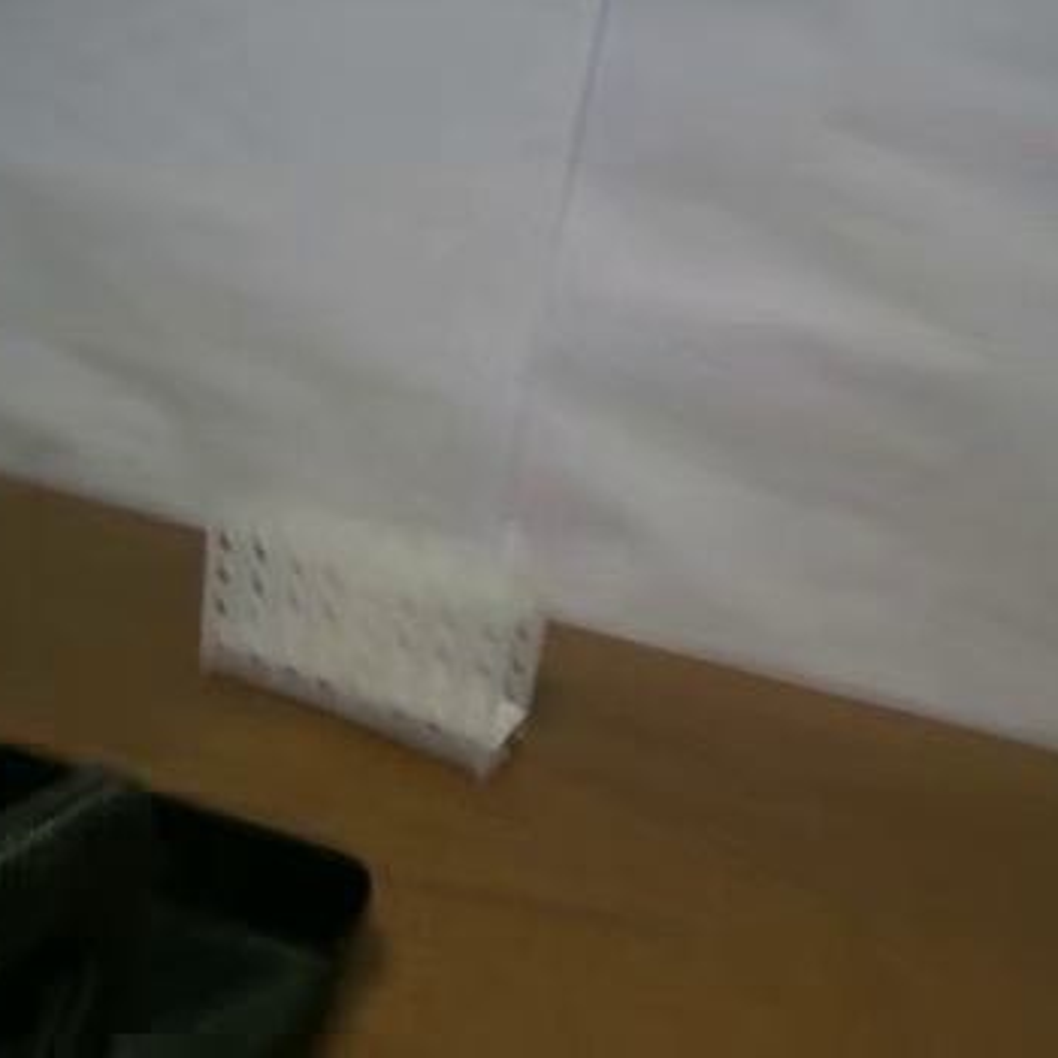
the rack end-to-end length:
18 cm
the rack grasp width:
11 cm
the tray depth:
37 cm
